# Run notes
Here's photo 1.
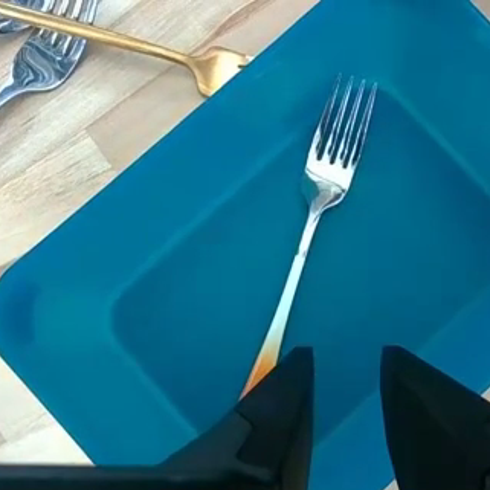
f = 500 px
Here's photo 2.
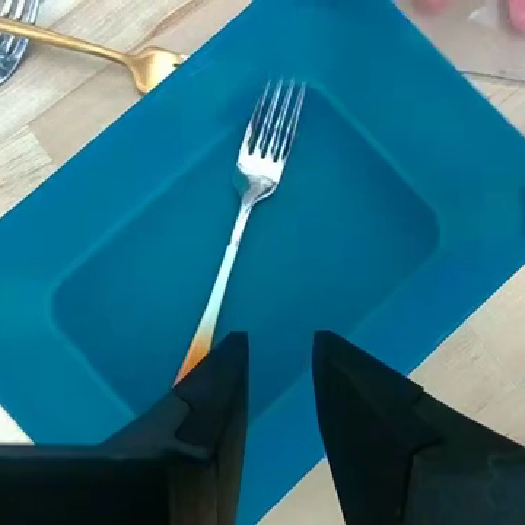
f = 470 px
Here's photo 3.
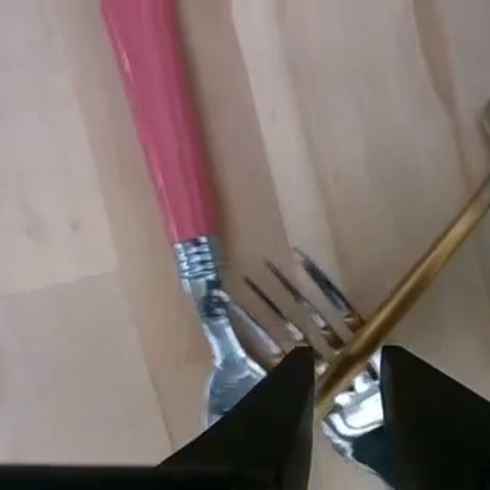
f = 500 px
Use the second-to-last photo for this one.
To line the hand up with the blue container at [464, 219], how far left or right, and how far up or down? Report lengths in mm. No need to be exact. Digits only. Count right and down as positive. 90, -5
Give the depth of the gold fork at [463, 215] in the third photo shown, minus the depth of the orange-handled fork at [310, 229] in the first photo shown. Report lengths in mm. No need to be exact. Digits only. -95
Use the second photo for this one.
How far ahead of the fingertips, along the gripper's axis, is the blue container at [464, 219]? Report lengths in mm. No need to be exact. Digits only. 104
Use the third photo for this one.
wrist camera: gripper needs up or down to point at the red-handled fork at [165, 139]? up
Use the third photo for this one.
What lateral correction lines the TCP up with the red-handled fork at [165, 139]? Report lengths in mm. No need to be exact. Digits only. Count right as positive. -44
